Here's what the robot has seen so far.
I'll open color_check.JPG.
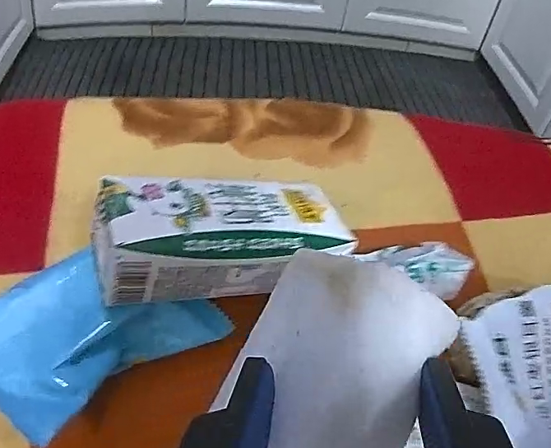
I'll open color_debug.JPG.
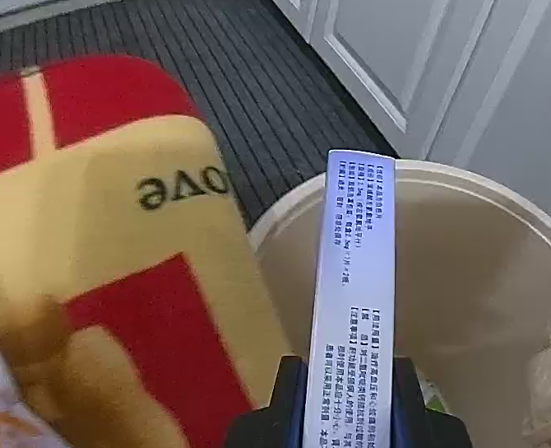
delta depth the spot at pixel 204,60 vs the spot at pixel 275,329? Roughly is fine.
Around 0.94 m, I think.

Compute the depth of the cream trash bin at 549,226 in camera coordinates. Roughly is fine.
0.33 m from the camera.

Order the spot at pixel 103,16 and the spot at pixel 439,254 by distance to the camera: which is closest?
The closer one is the spot at pixel 439,254.

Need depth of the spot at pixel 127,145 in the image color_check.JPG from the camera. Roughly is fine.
It's about 0.33 m away.

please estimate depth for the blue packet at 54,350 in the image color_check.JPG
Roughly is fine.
Depth: 0.20 m.

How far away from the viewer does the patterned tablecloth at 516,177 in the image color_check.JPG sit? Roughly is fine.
The patterned tablecloth at 516,177 in the image color_check.JPG sits about 0.35 m away.

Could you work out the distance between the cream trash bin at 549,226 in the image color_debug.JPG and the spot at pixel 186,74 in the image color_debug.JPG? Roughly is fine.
About 0.94 m.

